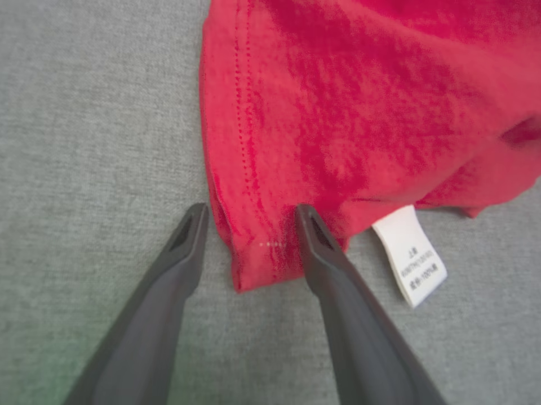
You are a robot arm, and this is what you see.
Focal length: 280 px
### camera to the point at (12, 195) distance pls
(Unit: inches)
~3.2 inches.

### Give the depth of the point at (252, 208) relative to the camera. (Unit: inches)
~3.9 inches.

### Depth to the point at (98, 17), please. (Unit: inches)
~4.3 inches.

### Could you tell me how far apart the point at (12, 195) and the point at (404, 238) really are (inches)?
~5.3 inches.

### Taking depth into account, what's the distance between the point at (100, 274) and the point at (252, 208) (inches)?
~2.1 inches.

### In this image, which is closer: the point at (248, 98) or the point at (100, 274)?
The point at (100, 274).

